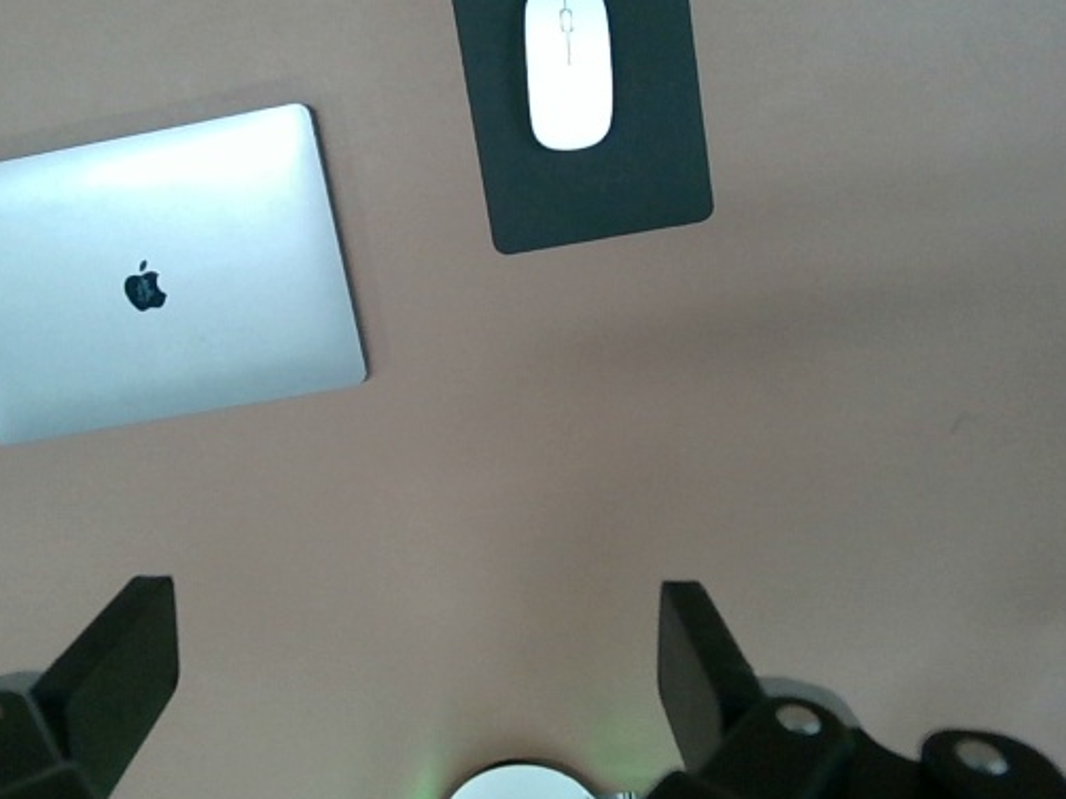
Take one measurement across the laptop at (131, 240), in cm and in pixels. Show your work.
Actual span ≈ 21.4 cm
Edge pixels: (111, 139), (166, 416)
Apparent span = sqrt((166 - 111)^2 + (416 - 139)^2) = 282 px
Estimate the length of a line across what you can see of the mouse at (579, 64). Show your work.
Actual span ≈ 5.7 cm
Edge pixels: (528, 67), (611, 63)
Apparent span = sqrt((611 - 528)^2 + (67 - 63)^2) = 83 px
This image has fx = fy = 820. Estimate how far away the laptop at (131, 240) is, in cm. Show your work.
Depth = focal length * actual span / apparent span = 820 * 21.4 / 282 = 62.2 cm
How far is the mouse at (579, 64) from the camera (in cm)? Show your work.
Depth = focal length * actual span / apparent span = 820 * 5.7 / 83 = 56.3 cm
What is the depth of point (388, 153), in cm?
60.2
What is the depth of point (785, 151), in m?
0.60
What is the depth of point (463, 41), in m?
0.58
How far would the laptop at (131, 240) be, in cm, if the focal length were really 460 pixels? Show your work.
Depth = focal length * actual span / apparent span = 460 * 21.4 / 282 = 34.9 cm
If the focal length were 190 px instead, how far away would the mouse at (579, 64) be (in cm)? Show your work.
Depth = focal length * actual span / apparent span = 190 * 5.7 / 83 = 13.0 cm
